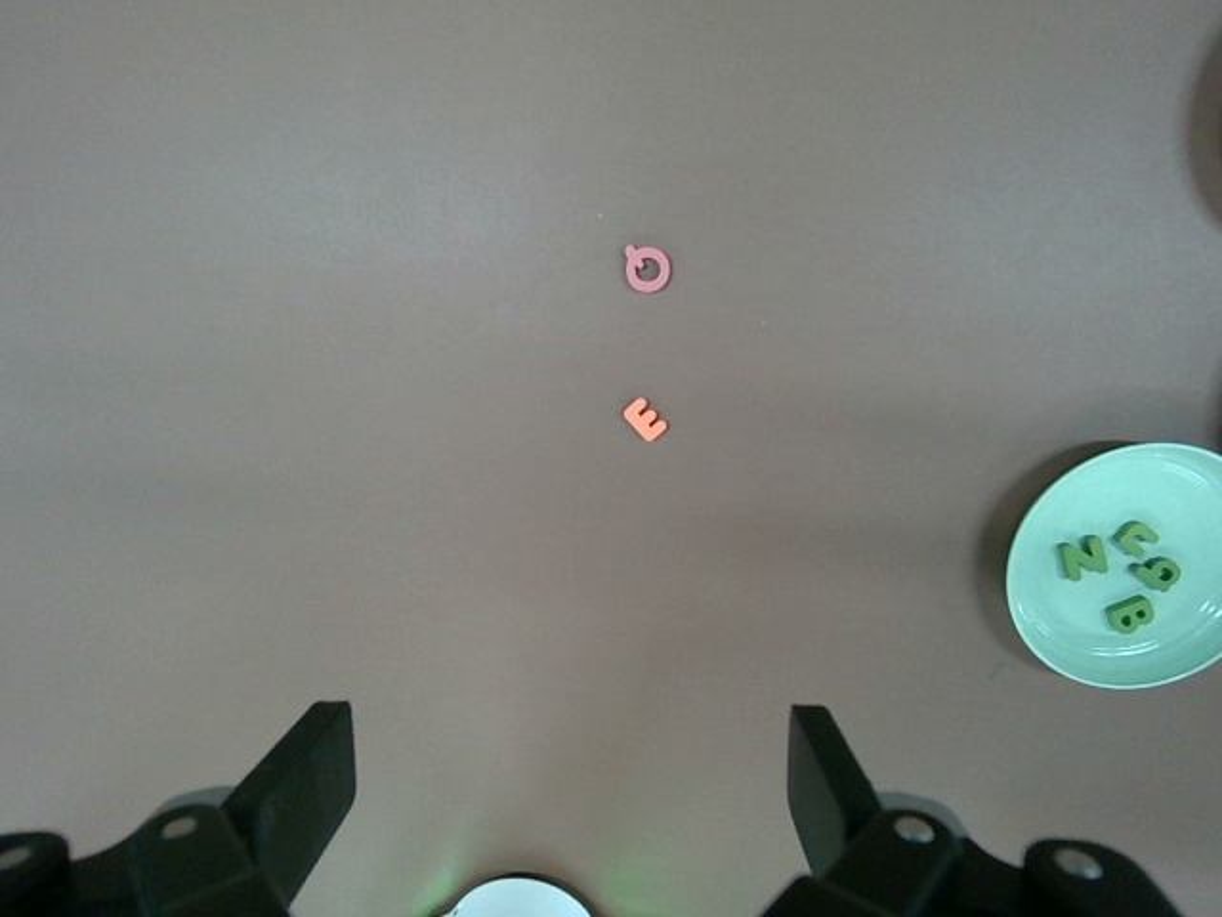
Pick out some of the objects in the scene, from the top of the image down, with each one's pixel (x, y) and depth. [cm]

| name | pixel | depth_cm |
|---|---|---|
| light green plate | [1177, 490] | 56.4 |
| green letter | [1133, 535] | 57.0 |
| green letter | [1091, 554] | 57.4 |
| green letter | [1159, 574] | 57.5 |
| green letter | [1135, 612] | 58.1 |

